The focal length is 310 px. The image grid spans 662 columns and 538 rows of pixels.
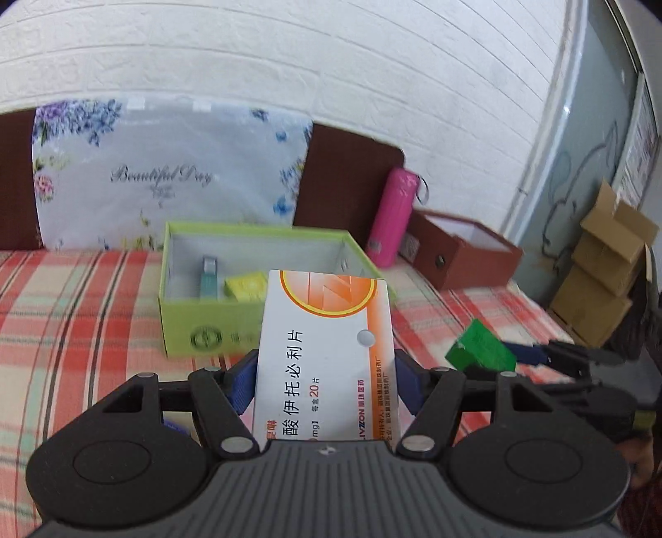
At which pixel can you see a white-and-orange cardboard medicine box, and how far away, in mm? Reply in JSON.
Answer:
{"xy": [327, 352], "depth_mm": 136}

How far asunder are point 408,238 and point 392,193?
0.452 feet

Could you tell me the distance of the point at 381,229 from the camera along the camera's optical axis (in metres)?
0.585

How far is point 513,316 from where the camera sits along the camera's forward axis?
0.604 meters

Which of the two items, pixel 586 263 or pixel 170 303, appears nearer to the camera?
pixel 170 303

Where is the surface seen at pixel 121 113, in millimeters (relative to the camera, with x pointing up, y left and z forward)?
(251, 309, 337)

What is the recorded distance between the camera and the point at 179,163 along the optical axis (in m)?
0.423

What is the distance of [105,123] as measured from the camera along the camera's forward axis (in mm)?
332

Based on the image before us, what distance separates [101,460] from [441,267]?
0.608m

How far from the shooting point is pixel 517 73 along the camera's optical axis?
1.842ft

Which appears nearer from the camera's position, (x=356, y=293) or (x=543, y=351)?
(x=356, y=293)

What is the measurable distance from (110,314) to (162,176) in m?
0.232

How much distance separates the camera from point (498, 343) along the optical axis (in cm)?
23.5

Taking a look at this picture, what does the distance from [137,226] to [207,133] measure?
19.6cm

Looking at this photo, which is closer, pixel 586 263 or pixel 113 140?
pixel 113 140

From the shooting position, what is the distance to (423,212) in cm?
69.5

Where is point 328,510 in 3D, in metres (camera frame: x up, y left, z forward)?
(-0.039, 0.000, 0.042)

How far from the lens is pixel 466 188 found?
0.722 metres
